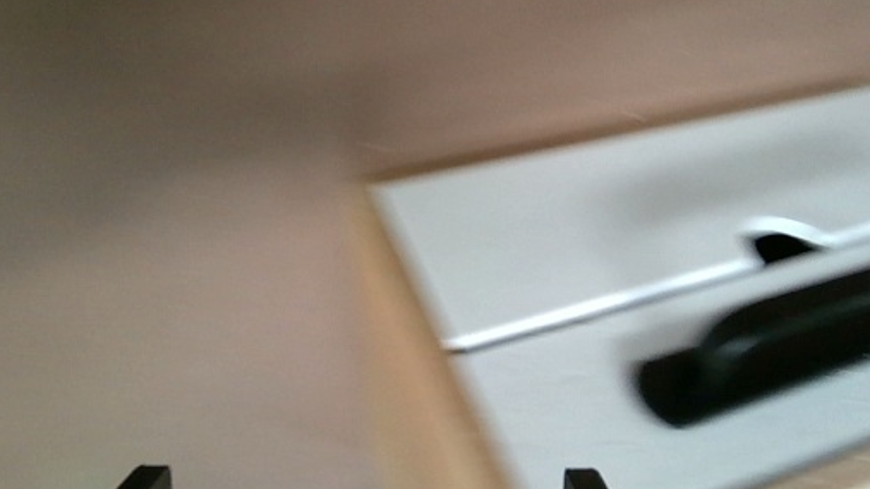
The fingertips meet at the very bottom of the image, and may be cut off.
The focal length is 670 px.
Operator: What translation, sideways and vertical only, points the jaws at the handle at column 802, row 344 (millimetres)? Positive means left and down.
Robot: -150, -15
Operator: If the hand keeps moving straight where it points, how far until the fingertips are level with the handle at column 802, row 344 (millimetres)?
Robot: 74
